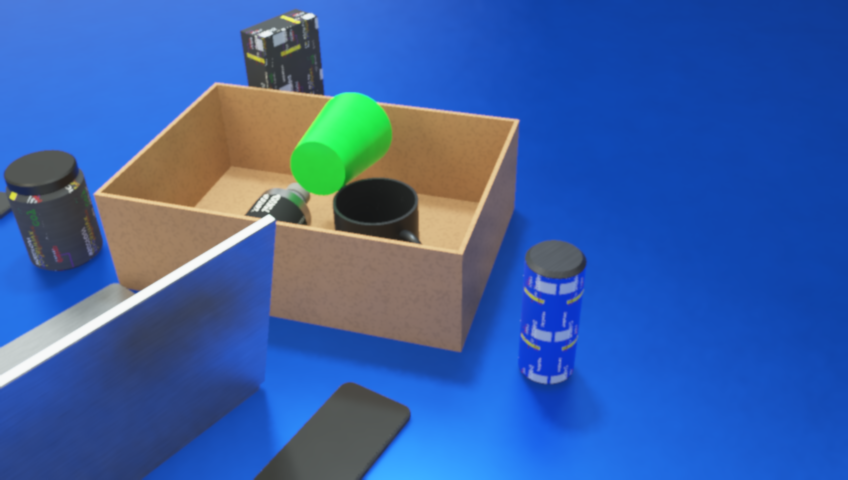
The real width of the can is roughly 5.0 centimetres.
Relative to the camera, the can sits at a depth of 74.3 centimetres.
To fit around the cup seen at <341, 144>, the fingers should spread 7.1 centimetres.
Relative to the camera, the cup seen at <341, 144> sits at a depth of 86.8 centimetres.
